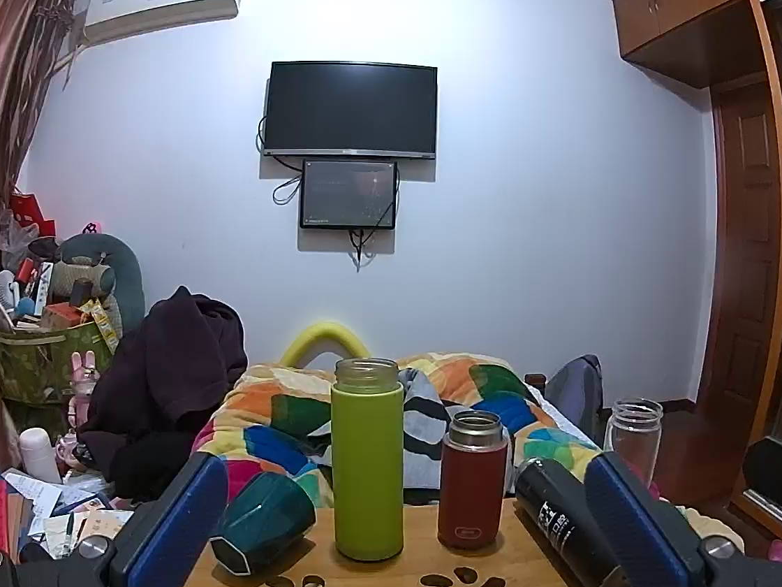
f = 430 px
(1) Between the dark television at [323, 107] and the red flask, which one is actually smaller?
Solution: the red flask
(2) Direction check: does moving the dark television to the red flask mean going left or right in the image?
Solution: right
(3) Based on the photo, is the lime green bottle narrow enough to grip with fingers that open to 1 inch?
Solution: no
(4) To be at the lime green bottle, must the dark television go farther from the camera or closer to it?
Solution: closer
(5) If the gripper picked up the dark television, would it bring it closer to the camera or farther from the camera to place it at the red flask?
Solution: closer
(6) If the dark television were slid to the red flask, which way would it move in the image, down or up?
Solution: down
